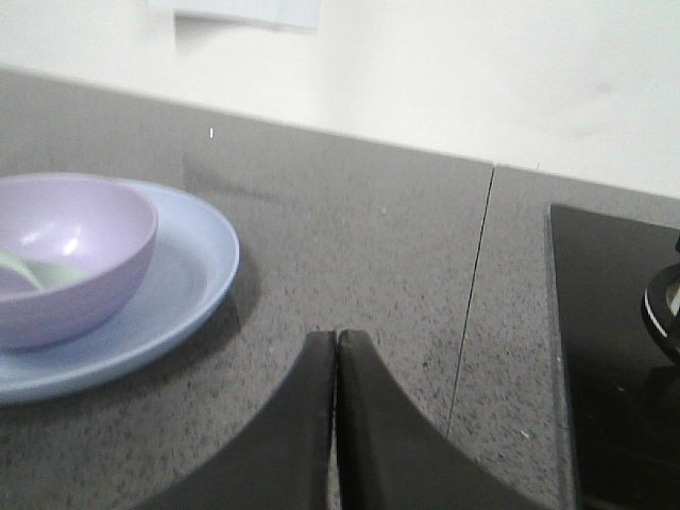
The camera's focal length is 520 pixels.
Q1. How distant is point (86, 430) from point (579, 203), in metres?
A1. My estimate is 0.480 metres.

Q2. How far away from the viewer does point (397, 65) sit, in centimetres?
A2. I'd estimate 60.7 centimetres.

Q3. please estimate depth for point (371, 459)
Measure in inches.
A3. Around 2.7 inches.

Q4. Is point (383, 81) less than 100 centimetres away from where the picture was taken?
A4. Yes.

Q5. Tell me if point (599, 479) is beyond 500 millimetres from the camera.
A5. No.

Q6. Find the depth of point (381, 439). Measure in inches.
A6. Roughly 2.9 inches.

